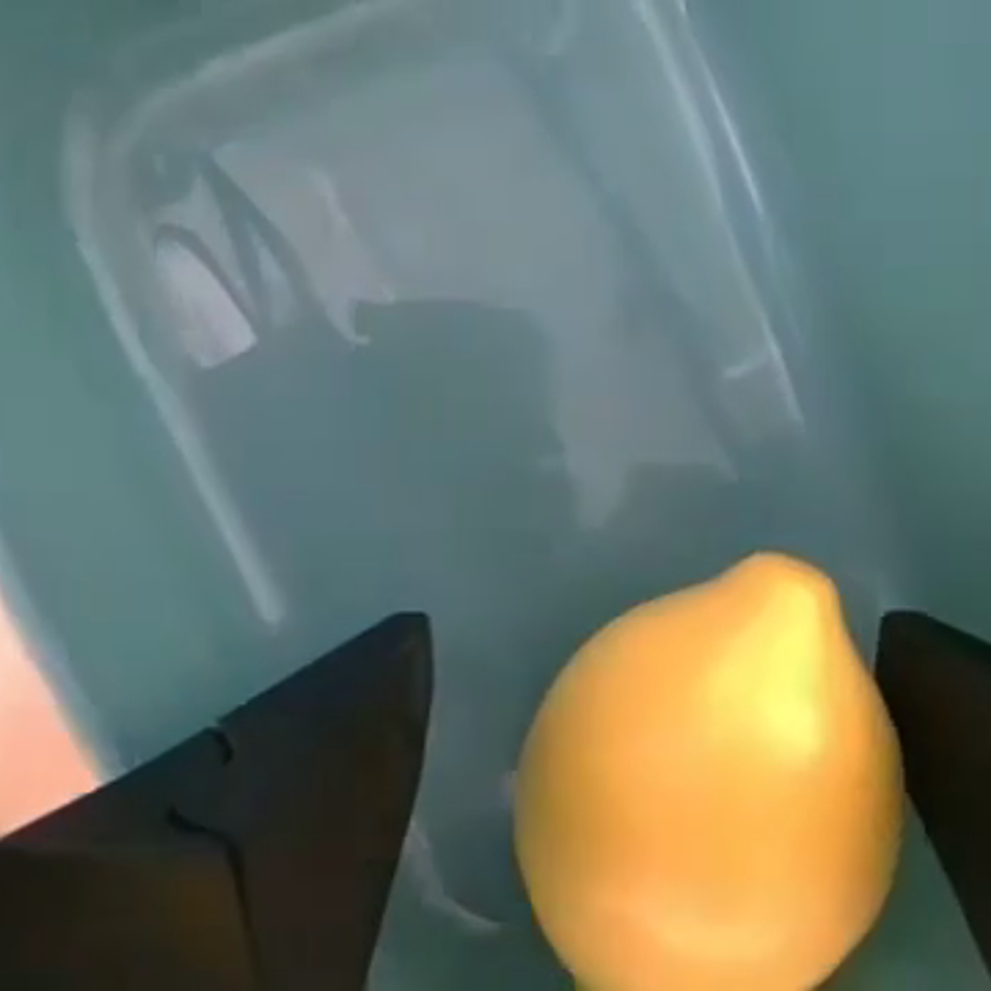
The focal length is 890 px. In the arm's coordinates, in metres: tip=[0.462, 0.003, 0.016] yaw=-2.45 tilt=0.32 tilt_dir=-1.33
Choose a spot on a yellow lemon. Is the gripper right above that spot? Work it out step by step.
Yellow lemon: pixel (706, 799)
Where the gripper would land: (664, 658)
Gap right in the image ≈ 0.000 m
Gap up in the image ≈ -0.009 m
Image right, in the arm's axes = (cos(yaw), sin(yaw)) = (cos(-2.45), sin(-2.45)) = (-0.770, -0.638)
Image up, in the arm's axes = (-sin(yaw), cos(yaw)) = (0.638, -0.770)
Move = gap right × image right + gap up × image up = 0.000 × (-0.770, -0.638) + (-0.009) × (0.638, -0.770) = (-0.006, 0.007) m
New position = tip + move = (0.462, 0.003) + (-0.006, 0.007) = (0.456, 0.010) m
Distance to move = √((-0.006)² + 0.007²) = 0.009 m
Lined up (within 0.02 m)? 0.009 < 0.02, so yes
